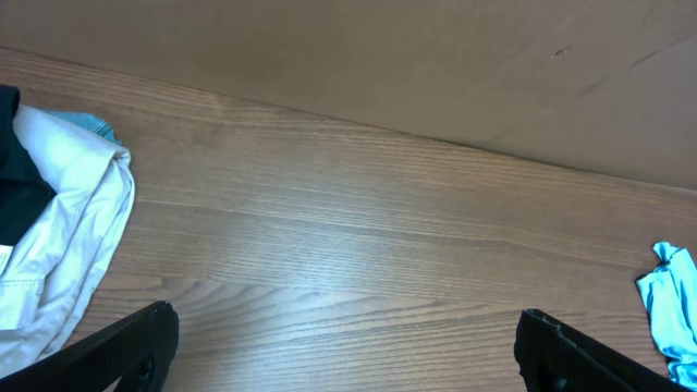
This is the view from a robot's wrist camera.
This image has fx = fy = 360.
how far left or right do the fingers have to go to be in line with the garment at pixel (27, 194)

Left 28.5 cm.

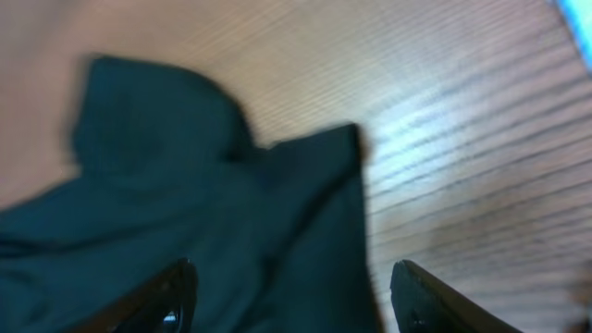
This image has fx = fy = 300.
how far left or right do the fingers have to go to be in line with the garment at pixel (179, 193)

Left 10.2 cm.

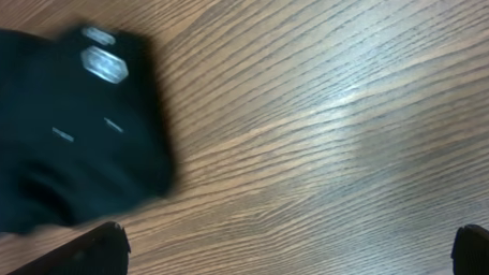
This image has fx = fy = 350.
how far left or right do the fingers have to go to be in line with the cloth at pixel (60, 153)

Left 22.6 cm.

